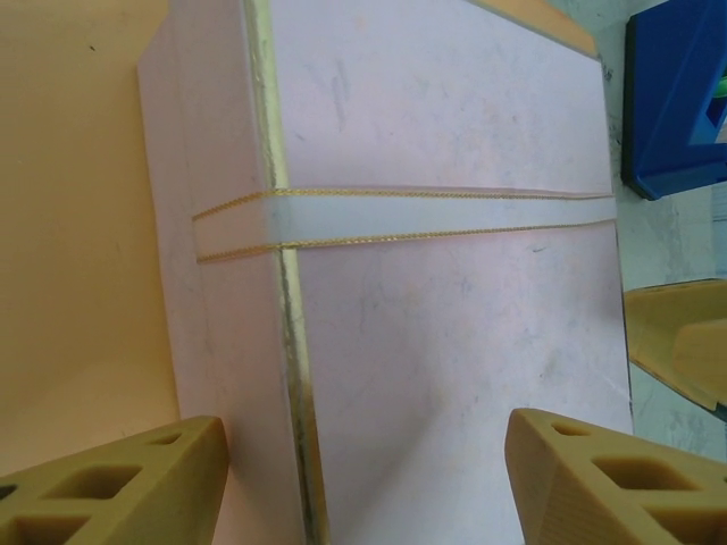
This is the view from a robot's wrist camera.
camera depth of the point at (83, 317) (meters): 0.115
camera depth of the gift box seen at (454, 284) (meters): 0.107
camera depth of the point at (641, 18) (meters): 0.368
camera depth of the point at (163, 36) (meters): 0.106
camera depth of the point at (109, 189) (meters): 0.120
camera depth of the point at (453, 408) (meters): 0.105
